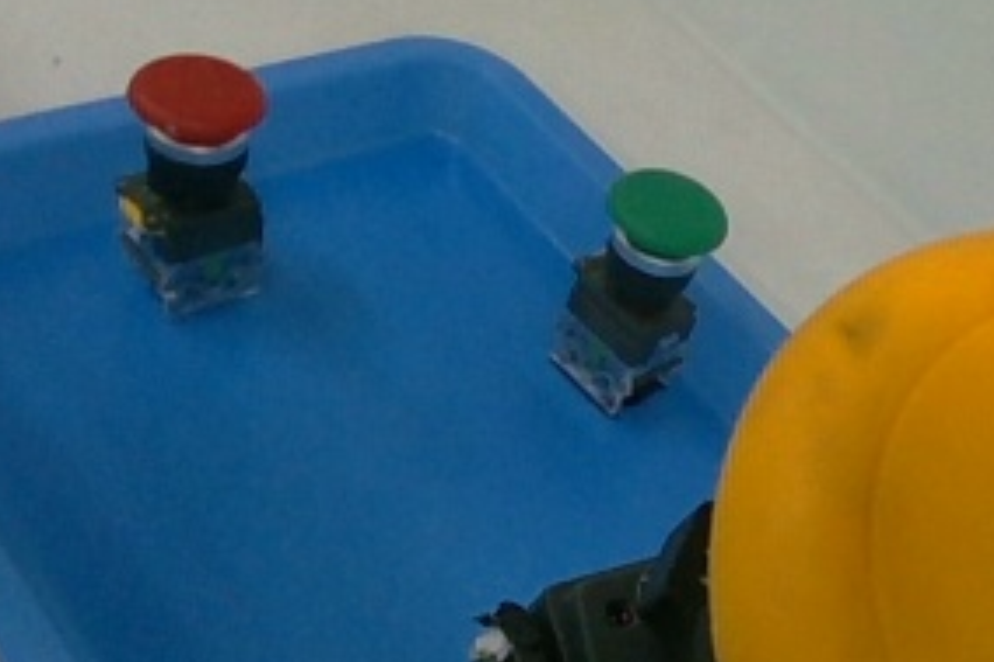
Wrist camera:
Starting at the red button seen at column 204, row 103 and applying the offset to the green button seen at column 663, row 211 twice, on which side of the green button seen at column 663, row 211 do you land, right or left?
Answer: Right
If you extend the line from the red button seen at column 204, row 103 through the green button seen at column 663, row 211 beyond the green button seen at column 663, row 211, does it keep heading left or right horizontally?
Answer: Right
